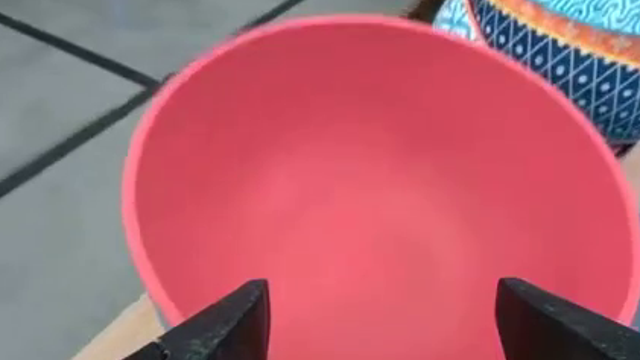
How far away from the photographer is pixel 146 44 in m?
2.158

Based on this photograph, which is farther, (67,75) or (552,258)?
(67,75)

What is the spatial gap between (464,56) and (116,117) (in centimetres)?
186.7

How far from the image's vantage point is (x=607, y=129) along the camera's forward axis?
21.8cm

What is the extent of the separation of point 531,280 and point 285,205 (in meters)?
0.102

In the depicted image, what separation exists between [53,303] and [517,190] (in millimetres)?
1376

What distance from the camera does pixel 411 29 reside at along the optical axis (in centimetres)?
19.4

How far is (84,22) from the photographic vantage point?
2.278 metres

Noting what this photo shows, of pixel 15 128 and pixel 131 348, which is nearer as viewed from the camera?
pixel 131 348

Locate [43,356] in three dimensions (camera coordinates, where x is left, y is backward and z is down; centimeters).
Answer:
(66.7, -117.7, 42.6)

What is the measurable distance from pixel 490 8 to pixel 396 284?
13.5 centimetres

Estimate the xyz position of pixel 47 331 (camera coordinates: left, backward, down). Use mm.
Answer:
(680, -1224, 381)

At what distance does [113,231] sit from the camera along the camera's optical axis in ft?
4.859

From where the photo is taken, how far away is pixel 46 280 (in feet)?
4.391

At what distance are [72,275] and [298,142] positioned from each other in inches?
53.29

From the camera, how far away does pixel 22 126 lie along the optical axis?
1.780 metres

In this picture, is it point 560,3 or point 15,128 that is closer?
point 560,3

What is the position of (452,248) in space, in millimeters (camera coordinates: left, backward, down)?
(-57, -208, 29)

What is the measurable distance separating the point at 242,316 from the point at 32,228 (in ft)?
5.312

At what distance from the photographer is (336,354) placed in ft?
0.592

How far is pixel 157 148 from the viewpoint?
0.158 meters
